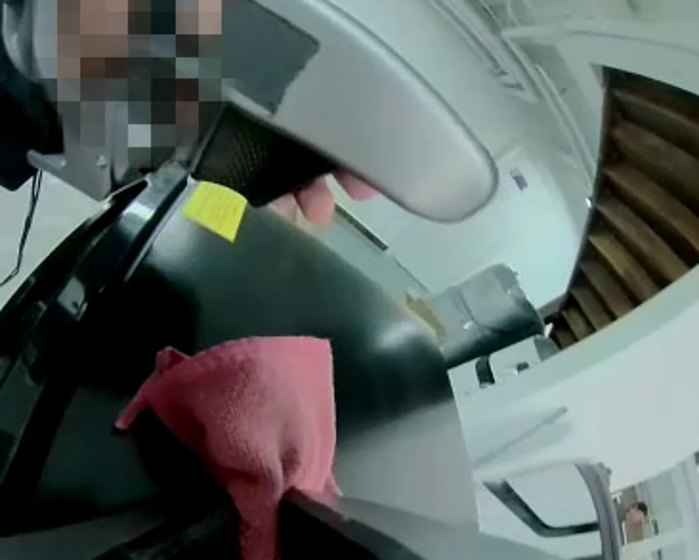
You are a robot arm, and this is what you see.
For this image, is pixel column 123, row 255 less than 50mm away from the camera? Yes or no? no
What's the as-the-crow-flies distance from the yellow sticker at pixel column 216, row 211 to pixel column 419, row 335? 262mm
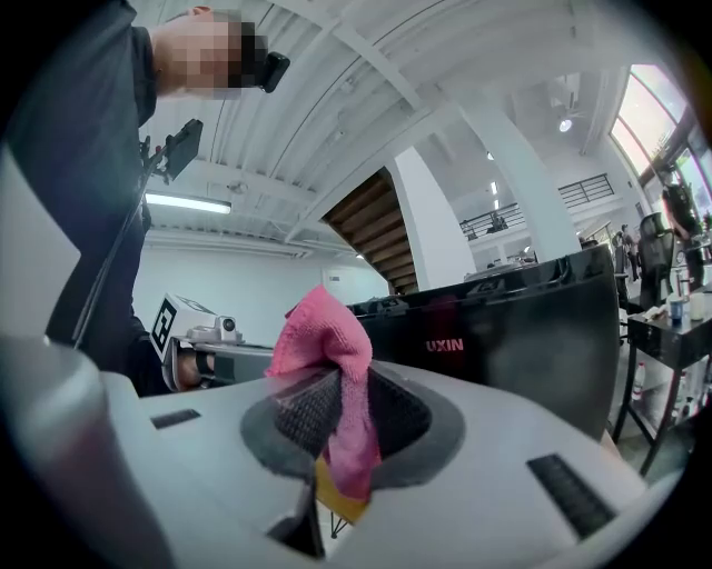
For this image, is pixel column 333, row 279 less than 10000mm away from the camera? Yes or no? yes
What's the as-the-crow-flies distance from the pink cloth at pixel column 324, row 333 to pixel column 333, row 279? 4103mm
